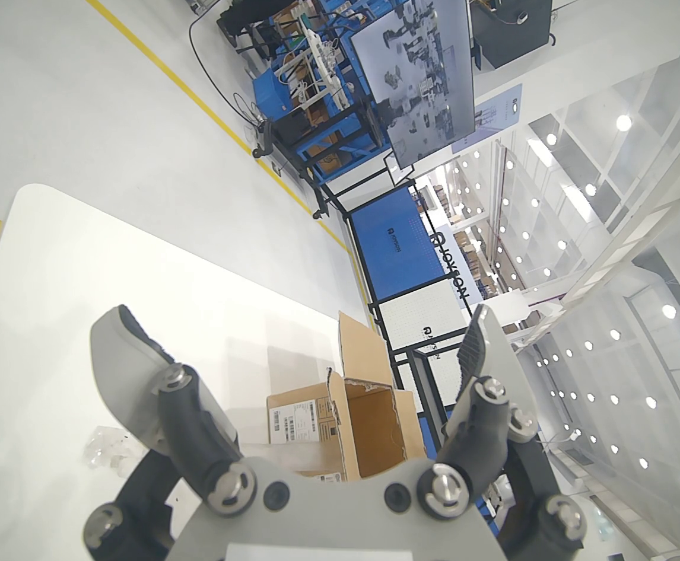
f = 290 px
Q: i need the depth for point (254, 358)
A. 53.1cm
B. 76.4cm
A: A. 53.1cm
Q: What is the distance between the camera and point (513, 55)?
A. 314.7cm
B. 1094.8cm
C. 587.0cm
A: A. 314.7cm
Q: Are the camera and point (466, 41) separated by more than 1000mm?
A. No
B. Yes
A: B. Yes
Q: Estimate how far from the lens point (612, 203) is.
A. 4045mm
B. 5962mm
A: A. 4045mm
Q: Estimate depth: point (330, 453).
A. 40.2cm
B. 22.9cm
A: A. 40.2cm
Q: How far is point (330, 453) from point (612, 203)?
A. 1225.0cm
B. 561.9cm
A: B. 561.9cm
